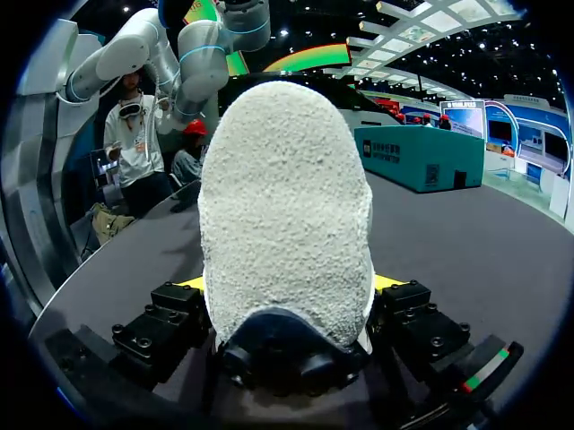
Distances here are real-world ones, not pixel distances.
Work out how far pixel (388,197) is from pixel (452,170).
~20.0 cm.
Is it more than 24 cm from the camera to pixel (388,197)? (yes/no)
Yes.
Which of these is closer to the viewer: pixel (323,210) or pixel (452,170)?
Pixel (323,210).
Distance from pixel (334,47) to pixel (377,248)?
~666.1 cm.
What distance separates pixel (314,254) from pixel (323,210)?
~1.5 cm.
Need the closer of pixel (377,248) and pixel (288,191) to the camera.
Pixel (288,191).
Relative to the camera, is pixel (314,254) farther off than pixel (334,47)? (yes/no)
No.
